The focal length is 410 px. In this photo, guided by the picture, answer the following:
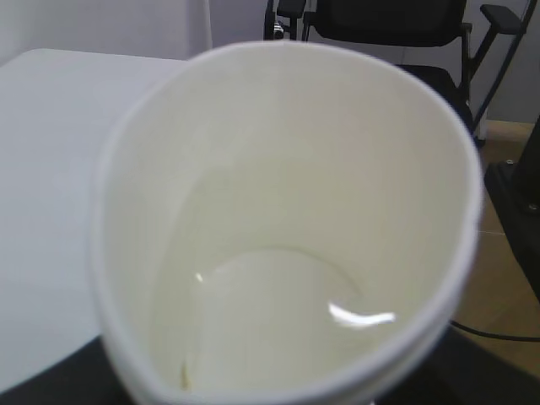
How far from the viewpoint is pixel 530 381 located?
0.07 metres

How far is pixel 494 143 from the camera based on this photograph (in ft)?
6.12

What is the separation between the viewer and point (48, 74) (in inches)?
24.87

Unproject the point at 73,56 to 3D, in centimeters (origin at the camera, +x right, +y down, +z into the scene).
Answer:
(-32.2, -21.8, 68.8)

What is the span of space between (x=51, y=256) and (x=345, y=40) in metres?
1.35

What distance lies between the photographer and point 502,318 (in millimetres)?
1129

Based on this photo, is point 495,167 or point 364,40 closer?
point 495,167

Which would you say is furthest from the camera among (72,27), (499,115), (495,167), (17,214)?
(499,115)

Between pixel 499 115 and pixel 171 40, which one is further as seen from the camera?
pixel 499 115

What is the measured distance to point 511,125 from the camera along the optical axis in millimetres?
1976

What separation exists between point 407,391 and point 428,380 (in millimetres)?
11

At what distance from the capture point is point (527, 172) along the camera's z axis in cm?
41.0

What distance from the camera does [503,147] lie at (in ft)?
6.05

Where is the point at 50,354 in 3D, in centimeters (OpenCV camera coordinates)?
(-15.0, 11.4, 28.6)

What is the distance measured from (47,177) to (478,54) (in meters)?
1.43

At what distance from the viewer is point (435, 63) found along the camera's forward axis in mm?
1685

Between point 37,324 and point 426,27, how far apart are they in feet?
4.82
